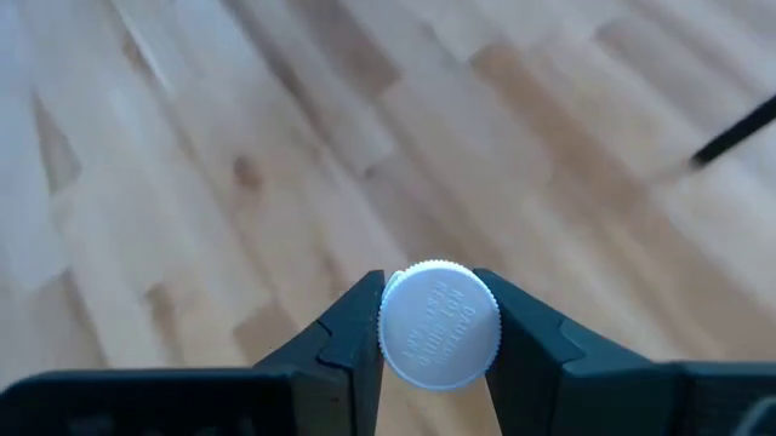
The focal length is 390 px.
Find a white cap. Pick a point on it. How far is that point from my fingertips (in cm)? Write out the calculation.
Where the fingertips would meet: pixel (433, 286), depth ≈ 10.9 cm
White cap: pixel (440, 321), depth ≈ 8.1 cm
Forward = object depth − fingertip depth = 8.1 − 10.9 = -2.8 cm
Right of the fingertips ≈ -0.1 cm
Down from the fingertips ≈ 0.3 cm
Total distance = √(forward² + right² + down²) = √((-2.8)² + (-0.1)² + 0.3²) = 2.8 cm
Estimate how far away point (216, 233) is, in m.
0.30
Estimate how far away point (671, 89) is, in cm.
29.2
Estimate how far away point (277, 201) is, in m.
0.30
